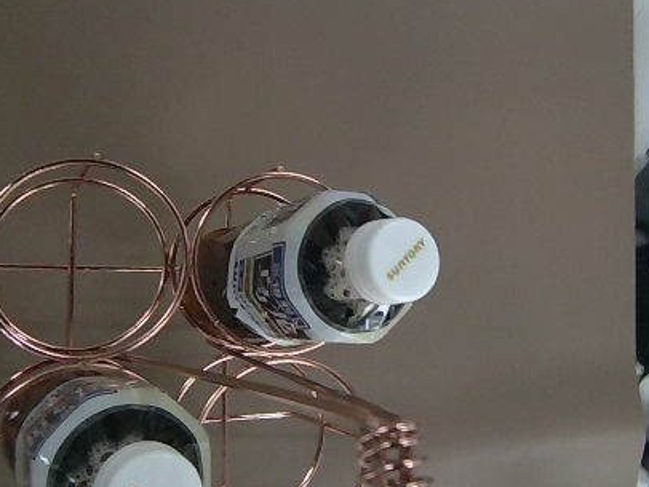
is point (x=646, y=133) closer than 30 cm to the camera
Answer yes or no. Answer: No.
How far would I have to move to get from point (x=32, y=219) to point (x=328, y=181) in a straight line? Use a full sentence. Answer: From point (x=32, y=219) to point (x=328, y=181) it is 195 mm.
